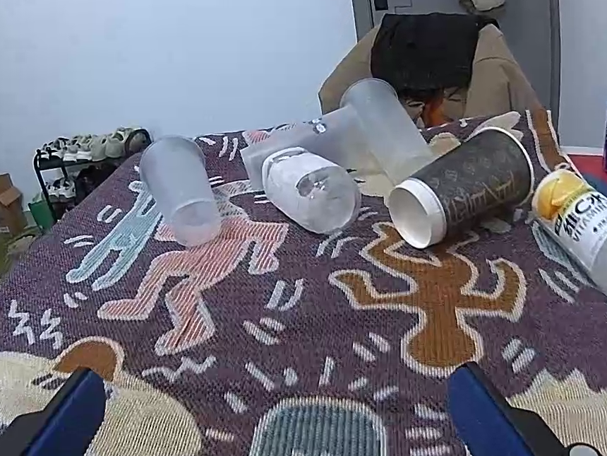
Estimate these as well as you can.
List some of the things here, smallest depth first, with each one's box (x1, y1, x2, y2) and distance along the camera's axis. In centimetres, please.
brown paper cup: [387, 127, 534, 248], 36.3 cm
clear plastic bottle: [263, 147, 361, 234], 40.6 cm
clear plastic cup: [341, 78, 436, 185], 47.2 cm
clear plastic cup: [139, 136, 221, 247], 48.8 cm
black shoe rack: [33, 129, 152, 221], 203.7 cm

